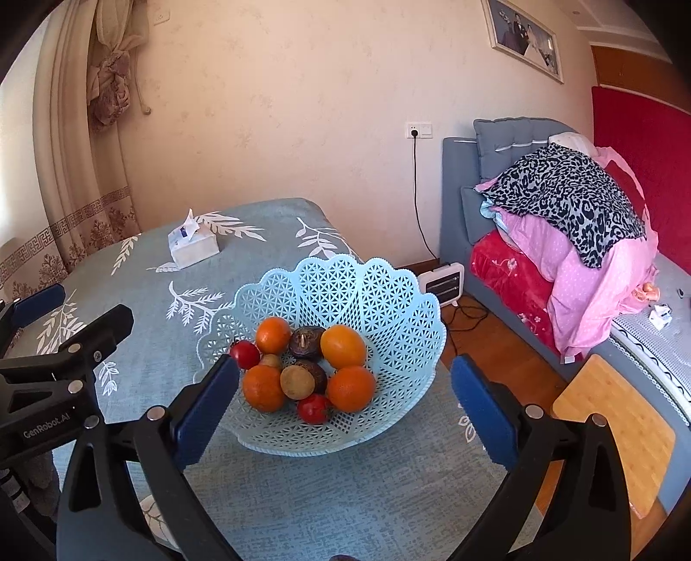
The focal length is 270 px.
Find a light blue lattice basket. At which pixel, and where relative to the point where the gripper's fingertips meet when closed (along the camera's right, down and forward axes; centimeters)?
[389,301], offset (4.6, -1.8, 13.4)

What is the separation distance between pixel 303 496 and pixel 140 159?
1426 mm

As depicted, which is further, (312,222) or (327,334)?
(312,222)

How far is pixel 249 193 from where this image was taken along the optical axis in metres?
1.185

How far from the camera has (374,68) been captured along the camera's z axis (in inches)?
40.41

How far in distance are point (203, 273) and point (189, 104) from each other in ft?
3.399

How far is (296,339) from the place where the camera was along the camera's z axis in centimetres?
24.5

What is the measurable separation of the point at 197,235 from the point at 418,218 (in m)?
1.352

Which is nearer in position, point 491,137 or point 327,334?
point 327,334

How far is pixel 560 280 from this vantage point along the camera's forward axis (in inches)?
30.91

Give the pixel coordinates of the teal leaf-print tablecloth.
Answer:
(267,496)

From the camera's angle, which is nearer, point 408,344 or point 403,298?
point 408,344

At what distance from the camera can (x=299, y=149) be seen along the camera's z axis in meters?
1.157

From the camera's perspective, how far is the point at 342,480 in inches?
5.81

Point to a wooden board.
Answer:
(613, 423)

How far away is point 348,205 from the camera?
137.0cm

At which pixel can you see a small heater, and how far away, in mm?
[442, 281], 1310 mm

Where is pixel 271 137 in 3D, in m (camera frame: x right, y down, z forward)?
(-0.332, -0.685, 1.088)

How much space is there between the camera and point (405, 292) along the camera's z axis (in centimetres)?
25.0

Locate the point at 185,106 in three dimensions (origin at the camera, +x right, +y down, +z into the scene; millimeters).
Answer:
(-725, -819, 864)

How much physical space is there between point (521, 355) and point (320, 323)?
121.0cm
